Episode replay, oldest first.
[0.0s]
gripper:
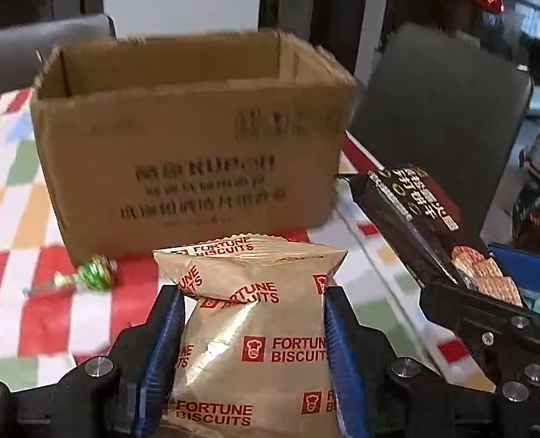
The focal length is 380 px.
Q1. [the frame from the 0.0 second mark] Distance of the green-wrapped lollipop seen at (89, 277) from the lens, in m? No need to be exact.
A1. 0.26

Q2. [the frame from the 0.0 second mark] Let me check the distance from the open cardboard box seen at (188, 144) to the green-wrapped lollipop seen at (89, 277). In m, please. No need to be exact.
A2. 0.13

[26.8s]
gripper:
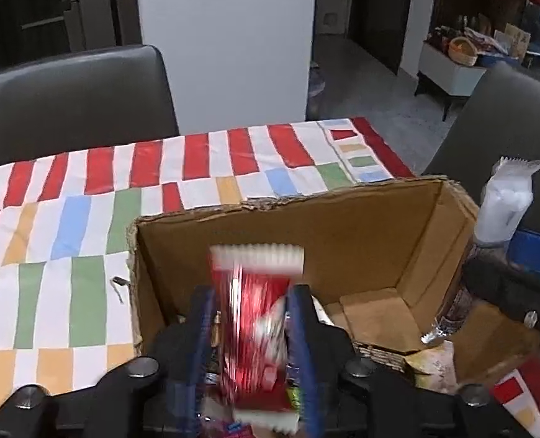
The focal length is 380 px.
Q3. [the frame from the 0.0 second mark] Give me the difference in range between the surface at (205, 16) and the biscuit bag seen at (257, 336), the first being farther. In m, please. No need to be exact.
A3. 1.18

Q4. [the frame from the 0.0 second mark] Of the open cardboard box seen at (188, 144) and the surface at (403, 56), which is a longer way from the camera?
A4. surface at (403, 56)

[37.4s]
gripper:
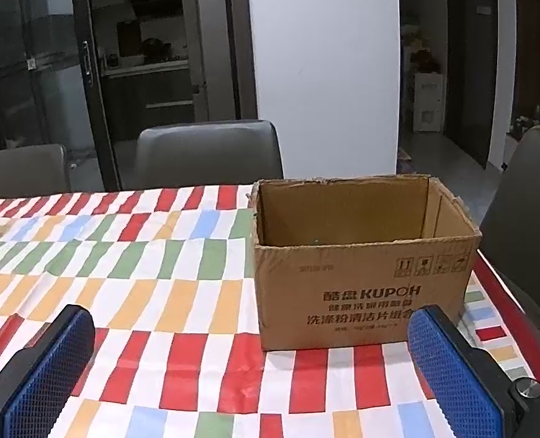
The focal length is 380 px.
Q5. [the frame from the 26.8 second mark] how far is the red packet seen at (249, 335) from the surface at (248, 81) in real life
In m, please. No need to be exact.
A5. 1.32

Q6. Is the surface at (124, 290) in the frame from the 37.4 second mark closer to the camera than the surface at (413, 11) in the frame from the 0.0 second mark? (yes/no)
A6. yes

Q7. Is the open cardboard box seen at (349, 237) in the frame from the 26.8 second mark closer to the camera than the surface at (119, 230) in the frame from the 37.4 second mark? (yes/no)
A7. yes

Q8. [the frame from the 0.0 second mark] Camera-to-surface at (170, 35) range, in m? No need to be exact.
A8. 0.32

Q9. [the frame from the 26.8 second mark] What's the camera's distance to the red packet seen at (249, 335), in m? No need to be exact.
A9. 0.11

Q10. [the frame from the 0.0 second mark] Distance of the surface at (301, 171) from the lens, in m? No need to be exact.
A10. 0.30

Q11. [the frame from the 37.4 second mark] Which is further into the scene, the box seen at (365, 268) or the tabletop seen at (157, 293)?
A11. tabletop

